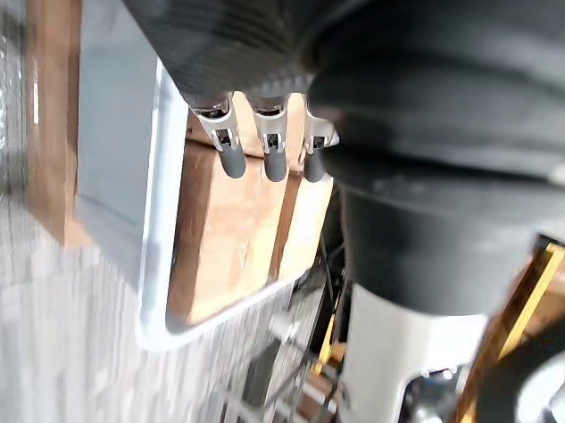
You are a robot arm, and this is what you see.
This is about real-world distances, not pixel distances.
Input: Now find how far pixel column 504, row 88 is from pixel column 97, row 263. Reply in plain English.
Output: That's roughly 956 mm.
Input: Pixel column 110, row 376 is how far from the camera? Reply in plain English.
Output: Close to 967 mm.
Input: Which is closest to the camera between pixel column 160, row 188 and pixel column 459, row 311? Reply in plain English.
Output: Pixel column 459, row 311 is closer.
Input: Can you measure pixel column 423, row 395 to pixel column 160, row 188? Reply in plain English.
Output: Close to 273 mm.
Input: Please report the distance between the lens and pixel column 423, row 395. Reply in plain English.
Output: Depth: 56 mm.
Input: Where along the depth axis is pixel column 97, row 263, counting from the camera? Reply in plain English.
Output: Close to 791 mm.
Input: When you look at this picture and think about how far things are from the camera, which would you say is nearer, pixel column 154, row 213 or pixel column 504, row 88? Reply in plain English.
Output: Pixel column 504, row 88 is the nearer one.
